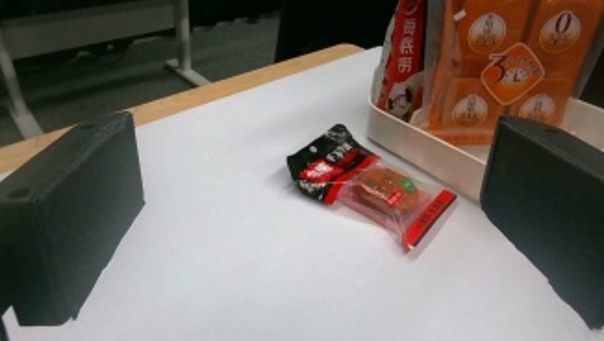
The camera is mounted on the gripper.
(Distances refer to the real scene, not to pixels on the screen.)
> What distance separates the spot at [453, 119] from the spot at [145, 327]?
Approximately 34.0 centimeters
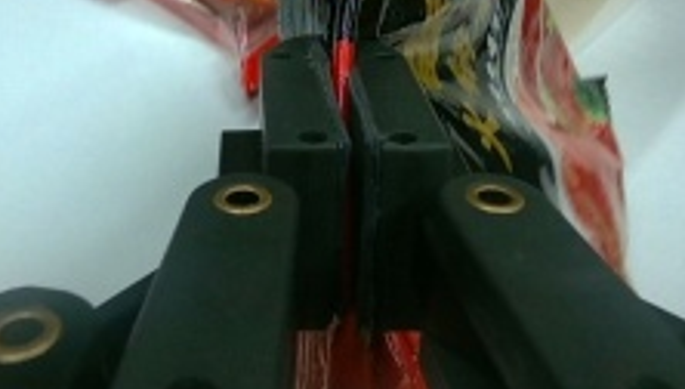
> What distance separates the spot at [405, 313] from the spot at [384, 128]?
Approximately 2.4 centimeters
